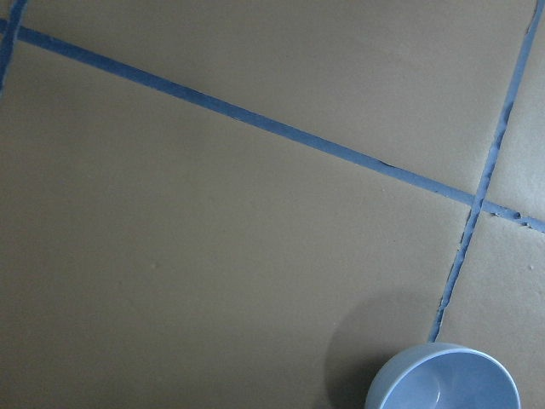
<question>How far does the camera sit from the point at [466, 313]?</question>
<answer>37.5cm.</answer>
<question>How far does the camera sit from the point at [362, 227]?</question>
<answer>34.7cm.</answer>
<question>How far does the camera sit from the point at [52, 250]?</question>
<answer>29.7cm.</answer>
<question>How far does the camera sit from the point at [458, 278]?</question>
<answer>37.0cm.</answer>
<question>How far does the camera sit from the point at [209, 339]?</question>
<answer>32.6cm.</answer>
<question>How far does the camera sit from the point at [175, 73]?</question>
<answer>30.6cm.</answer>
